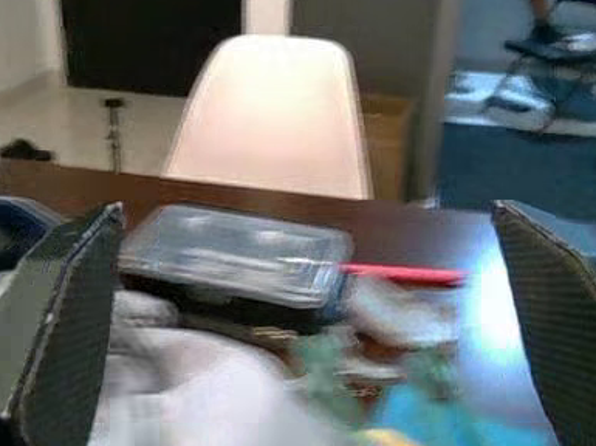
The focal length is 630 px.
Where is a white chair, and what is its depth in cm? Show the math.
Position in the image: (274, 110)
Endpoints: (186, 102), (363, 122)
Span in pixels = sqrt((363 - 186)^2 + (122 - 102)^2) = 178 px
Actual span: about 29.4 cm
Depth = focal length * actual span / span in pixels = 630 * 29.4 / 178 = 104.1 cm
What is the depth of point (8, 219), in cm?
24.8
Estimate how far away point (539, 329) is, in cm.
9.5
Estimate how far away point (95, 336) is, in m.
0.091
